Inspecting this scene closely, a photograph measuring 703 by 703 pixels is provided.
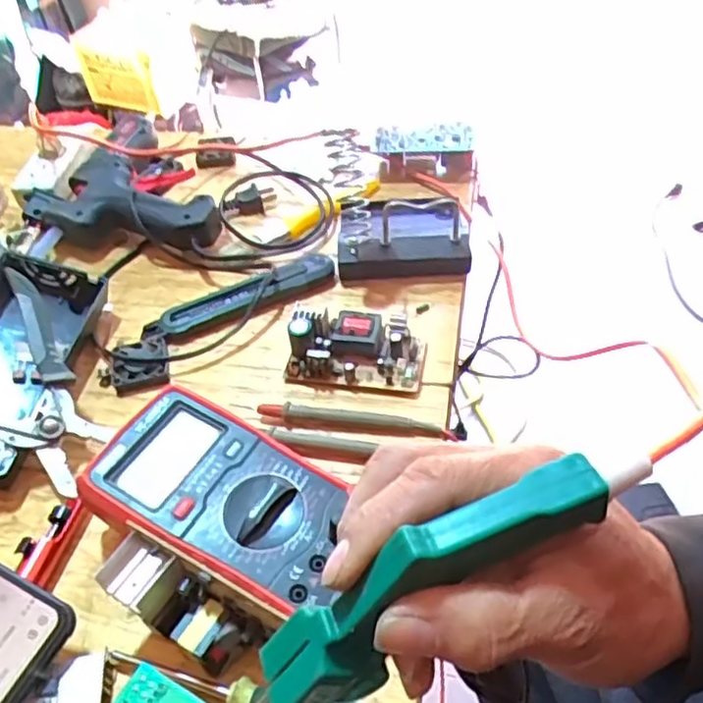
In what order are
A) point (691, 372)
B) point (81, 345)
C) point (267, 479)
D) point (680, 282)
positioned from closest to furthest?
point (267, 479) → point (81, 345) → point (691, 372) → point (680, 282)

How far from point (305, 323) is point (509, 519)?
290 millimetres

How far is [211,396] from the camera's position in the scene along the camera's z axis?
0.490 meters

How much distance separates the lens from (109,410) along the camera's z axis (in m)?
0.485

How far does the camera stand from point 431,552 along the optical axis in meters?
0.206

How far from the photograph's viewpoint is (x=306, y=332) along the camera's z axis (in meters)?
0.474

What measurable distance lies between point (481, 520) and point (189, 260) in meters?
0.423

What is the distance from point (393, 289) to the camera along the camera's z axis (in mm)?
552

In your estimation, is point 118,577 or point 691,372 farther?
point 691,372

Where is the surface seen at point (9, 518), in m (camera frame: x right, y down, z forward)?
(-0.219, 0.107, 0.430)

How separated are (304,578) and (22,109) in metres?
1.478

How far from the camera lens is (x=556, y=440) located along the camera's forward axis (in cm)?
112.2

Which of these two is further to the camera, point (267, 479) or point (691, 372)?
point (691, 372)

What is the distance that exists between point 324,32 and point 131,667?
1.191m

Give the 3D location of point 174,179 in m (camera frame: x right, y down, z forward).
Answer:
(-0.163, -0.159, 0.621)

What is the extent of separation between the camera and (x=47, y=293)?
1.770 feet

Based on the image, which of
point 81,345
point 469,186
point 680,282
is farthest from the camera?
point 680,282

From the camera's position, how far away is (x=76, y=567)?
0.406 meters

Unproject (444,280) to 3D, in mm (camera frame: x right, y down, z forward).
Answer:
(76, -58, 551)

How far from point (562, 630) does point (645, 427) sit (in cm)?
97.4

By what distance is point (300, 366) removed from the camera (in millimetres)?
487

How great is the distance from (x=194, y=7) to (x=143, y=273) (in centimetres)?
88.6
